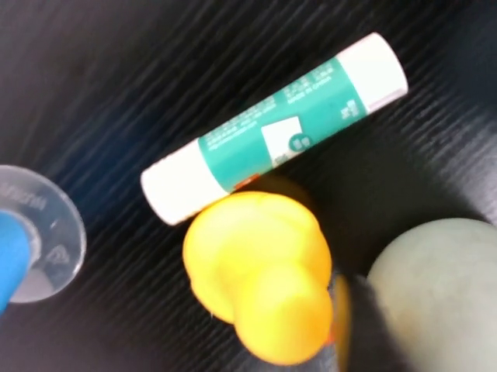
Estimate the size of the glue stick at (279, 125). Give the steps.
True size: about 8.5 cm
Edge pixels: (148, 200), (397, 59)
Apparent size = sqrt((397 - 148)^2 + (200 - 59)^2) = 286 px
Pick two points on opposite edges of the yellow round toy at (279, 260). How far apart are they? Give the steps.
True size: about 4.5 cm
Edge pixels: (223, 319), (317, 222)
Apparent size = sqrt((317 - 223)^2 + (319 - 222)^2) = 135 px
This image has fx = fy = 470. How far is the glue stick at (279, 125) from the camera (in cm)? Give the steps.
Distance from the camera = focal length * true size / apparent size = 470 * 8.5 / 286 = 14.0 cm
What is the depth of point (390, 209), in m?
0.166
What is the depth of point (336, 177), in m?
0.164
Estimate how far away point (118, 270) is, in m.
0.176
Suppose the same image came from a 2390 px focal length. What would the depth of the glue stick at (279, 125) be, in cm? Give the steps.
Distance from the camera = focal length * true size / apparent size = 2390 * 8.5 / 286 = 71.0 cm
